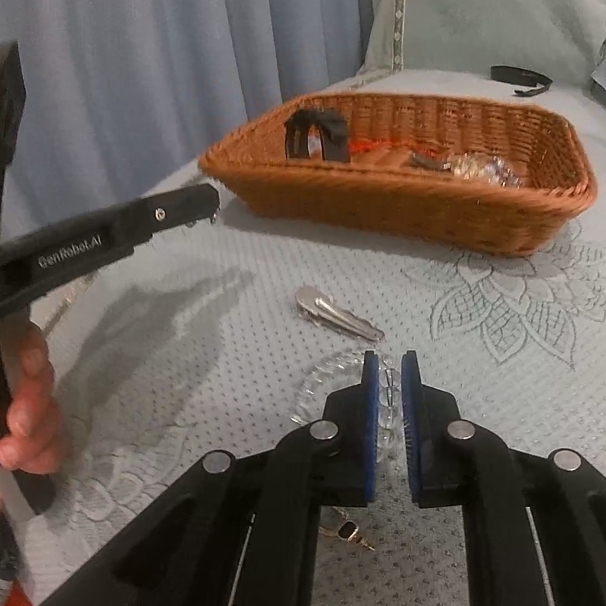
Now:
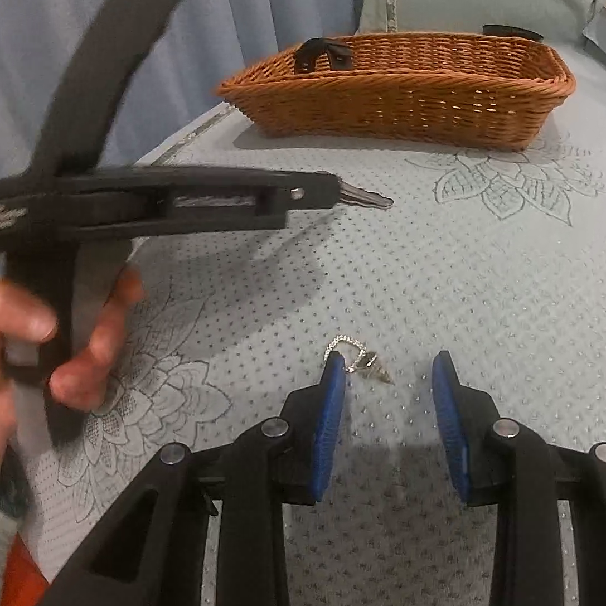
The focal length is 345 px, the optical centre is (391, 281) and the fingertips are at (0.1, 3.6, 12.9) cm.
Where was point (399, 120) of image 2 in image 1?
[396, 218]
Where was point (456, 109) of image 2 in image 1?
[460, 216]
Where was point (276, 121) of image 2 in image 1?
[262, 201]
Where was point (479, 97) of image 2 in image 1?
[486, 210]
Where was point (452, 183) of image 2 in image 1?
[450, 310]
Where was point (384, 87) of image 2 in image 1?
[381, 191]
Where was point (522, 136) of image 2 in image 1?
[531, 245]
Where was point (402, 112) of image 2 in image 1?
[400, 212]
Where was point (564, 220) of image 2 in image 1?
[567, 361]
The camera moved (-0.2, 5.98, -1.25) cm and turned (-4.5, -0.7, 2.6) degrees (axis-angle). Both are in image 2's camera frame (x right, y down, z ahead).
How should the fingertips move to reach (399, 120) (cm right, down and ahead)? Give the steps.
Match in image 1: (396, 218)
Lens distortion: too large to triangulate
Depth by eye: about 23.1 cm
Right of the camera: about 0.6 cm
Down from the camera: about -11.7 cm
From the fingertips = (right, down, depth) - fingertips = (0.6, -11.7, 23.1) - (0.1, 3.6, 12.9) = (0.5, -15.3, 10.2) cm
Between the fingers? no
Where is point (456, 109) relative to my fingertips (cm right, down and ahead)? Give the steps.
Match in image 1: (460, 216)
Lens distortion: too large to triangulate
Depth by eye: about 20.5 cm
Right of the camera: about 4.4 cm
Down from the camera: about -11.4 cm
From the fingertips = (right, down, depth) - fingertips = (4.4, -11.4, 20.5) - (0.1, 3.6, 12.9) = (4.3, -15.0, 7.6) cm
Between the fingers? no
